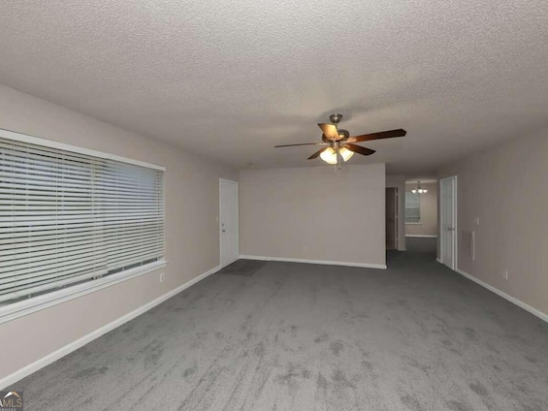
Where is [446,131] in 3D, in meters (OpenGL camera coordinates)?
(2.16, 0.93, -3.08)

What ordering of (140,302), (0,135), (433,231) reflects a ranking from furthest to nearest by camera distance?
(433,231), (140,302), (0,135)

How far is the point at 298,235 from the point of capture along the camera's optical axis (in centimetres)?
595

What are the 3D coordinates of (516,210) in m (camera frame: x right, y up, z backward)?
(3.36, -0.07, -3.42)

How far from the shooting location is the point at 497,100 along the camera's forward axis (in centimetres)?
218

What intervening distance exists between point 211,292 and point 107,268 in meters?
1.61

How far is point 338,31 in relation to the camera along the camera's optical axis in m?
1.31

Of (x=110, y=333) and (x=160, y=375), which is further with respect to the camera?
(x=110, y=333)

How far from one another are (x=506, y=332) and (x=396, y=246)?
5148 mm

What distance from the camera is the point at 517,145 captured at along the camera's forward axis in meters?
3.39

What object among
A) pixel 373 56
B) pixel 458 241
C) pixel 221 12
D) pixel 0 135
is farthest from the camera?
pixel 458 241

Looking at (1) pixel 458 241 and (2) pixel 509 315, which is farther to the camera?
(1) pixel 458 241

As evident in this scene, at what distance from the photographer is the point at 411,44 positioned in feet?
4.65

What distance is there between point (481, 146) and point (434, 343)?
3172 millimetres

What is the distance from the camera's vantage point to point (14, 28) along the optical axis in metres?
1.27

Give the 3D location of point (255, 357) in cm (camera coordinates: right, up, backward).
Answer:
(-17, -139, -224)

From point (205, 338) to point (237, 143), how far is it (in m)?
2.57

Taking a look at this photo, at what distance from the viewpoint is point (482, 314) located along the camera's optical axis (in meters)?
3.11

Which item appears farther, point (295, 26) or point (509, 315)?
point (509, 315)

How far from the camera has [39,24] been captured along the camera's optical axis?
1249mm

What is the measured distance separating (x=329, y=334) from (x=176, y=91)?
2.80 m

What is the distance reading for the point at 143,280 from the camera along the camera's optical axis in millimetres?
3203

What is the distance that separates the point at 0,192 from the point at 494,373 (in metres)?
4.19
